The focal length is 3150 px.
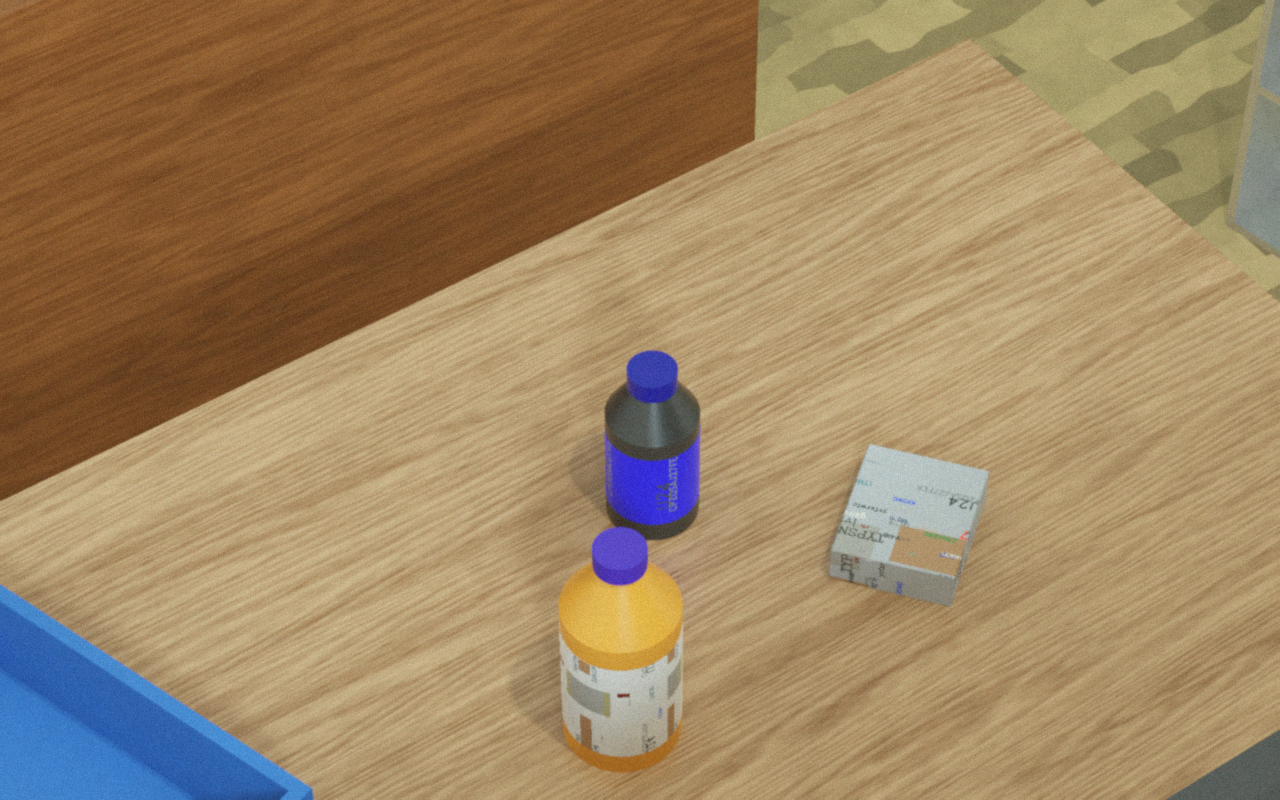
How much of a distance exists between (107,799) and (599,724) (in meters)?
0.279

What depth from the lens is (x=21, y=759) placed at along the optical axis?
178.2cm

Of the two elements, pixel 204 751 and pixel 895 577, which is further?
pixel 895 577

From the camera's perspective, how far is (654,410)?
5.996 ft

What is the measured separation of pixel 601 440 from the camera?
195.0cm

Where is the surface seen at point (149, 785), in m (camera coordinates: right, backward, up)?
(-0.275, -1.769, -0.216)

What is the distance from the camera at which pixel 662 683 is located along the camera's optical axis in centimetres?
173.2

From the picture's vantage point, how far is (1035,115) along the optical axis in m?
2.152

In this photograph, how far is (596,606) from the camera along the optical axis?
66.78 inches

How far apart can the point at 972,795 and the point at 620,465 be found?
28.4cm

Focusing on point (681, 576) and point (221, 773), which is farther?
point (681, 576)

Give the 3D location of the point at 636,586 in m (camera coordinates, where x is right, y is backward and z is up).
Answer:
(-0.002, -1.693, -0.100)

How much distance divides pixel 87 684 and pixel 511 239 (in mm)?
793

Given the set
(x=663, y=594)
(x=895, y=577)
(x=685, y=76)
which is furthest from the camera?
(x=685, y=76)

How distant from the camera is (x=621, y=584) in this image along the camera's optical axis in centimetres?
168.6

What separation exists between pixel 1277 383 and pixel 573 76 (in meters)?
0.657

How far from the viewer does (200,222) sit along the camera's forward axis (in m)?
2.255
